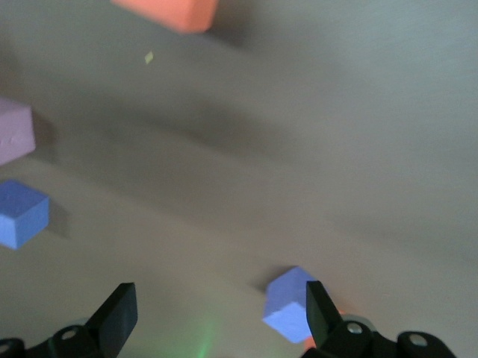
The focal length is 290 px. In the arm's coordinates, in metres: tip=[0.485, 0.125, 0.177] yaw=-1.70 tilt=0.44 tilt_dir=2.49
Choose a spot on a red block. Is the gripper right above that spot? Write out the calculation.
Red block: pixel (187, 16)
Going straight down, the gripper lands at: (266, 158)
Error right in the image ≈ -0.054 m
Error up in the image ≈ 0.137 m
Image right, in the arm's axes = (cos(yaw), sin(yaw)) = (cos(-1.70), sin(-1.70)) = (-0.129, -0.992)
Image up, in the arm's axes = (-sin(yaw), cos(yaw)) = (0.992, -0.129)
Move = error right × image right + error up × image up = -0.054 × (-0.129, -0.992) + 0.137 × (0.992, -0.129) = (0.143, 0.036) m
Target = tip + move = (0.485, 0.125) + (0.143, 0.036) = (0.628, 0.161) m
Distance to move = √(0.143² + 0.036²) = 0.147 m
Lined up (within 0.02 m)? 0.147 ≥ 0.02, so no
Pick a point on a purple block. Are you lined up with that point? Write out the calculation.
Purple block: pixel (17, 137)
Going straight down, the gripper lands at: (266, 158)
Error right in the image ≈ -0.297 m
Error up in the image ≈ 0.015 m
Image right, in the arm's axes = (cos(yaw), sin(yaw)) = (cos(-1.70), sin(-1.70)) = (-0.129, -0.992)
Image up, in the arm's axes = (-sin(yaw), cos(yaw)) = (0.992, -0.129)
Move = error right × image right + error up × image up = -0.297 × (-0.129, -0.992) + 0.015 × (0.992, -0.129) = (0.053, 0.293) m
Target = tip + move = (0.485, 0.125) + (0.053, 0.293) = (0.538, 0.418) m
Distance to move = √(0.053² + 0.293²) = 0.298 m
Lined up (within 0.02 m)? 0.298 ≥ 0.02, so no
